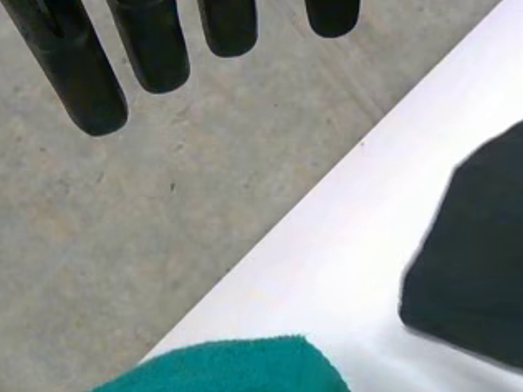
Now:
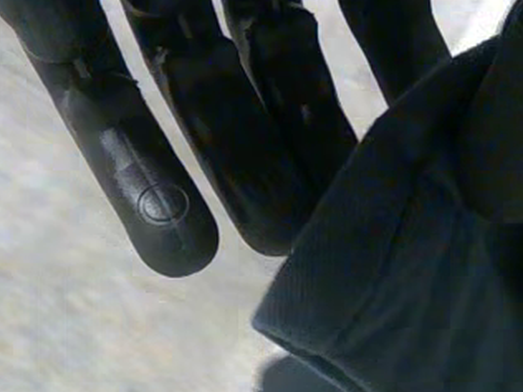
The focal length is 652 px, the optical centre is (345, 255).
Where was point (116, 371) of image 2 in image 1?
[162, 158]
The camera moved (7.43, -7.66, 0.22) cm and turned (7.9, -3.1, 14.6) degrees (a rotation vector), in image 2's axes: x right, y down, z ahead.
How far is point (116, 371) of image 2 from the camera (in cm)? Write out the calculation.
Same point in image 1: (162, 158)
Lens distortion: small
Corrected for the turn = (162, 158) rotated by (-7.9, 3.1, -14.6) degrees = (193, 292)
Shift in y = 292 - 371 = -79 px
Pixels from centre = 292 - 255 = 37 px
Depth = (focal length * move down - pixels from centre * move ahead) / shift = (652 * (-7.66) - 37 * 0.22) / (-79) = (-4994.32 - 8.14) / (-79) = -5002.46 / (-79) = 63.3 cm
